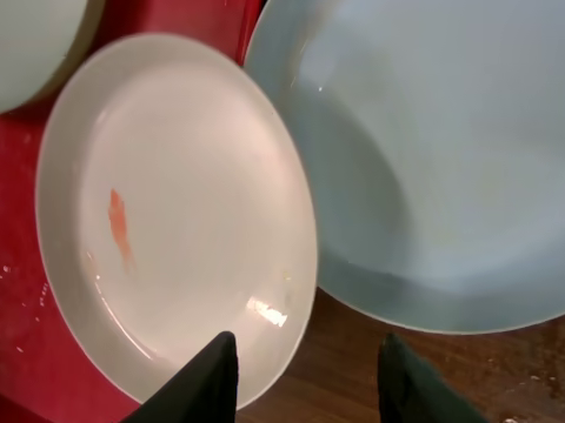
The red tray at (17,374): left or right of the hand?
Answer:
left
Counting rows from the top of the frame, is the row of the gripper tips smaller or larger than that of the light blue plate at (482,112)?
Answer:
larger
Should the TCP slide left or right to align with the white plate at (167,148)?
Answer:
left
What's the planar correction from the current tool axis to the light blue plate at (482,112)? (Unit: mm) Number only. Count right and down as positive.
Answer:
77, -41
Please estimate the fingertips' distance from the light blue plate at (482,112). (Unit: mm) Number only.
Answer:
133
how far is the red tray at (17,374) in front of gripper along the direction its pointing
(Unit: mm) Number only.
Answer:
127
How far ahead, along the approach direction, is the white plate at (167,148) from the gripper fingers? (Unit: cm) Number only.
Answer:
12.9
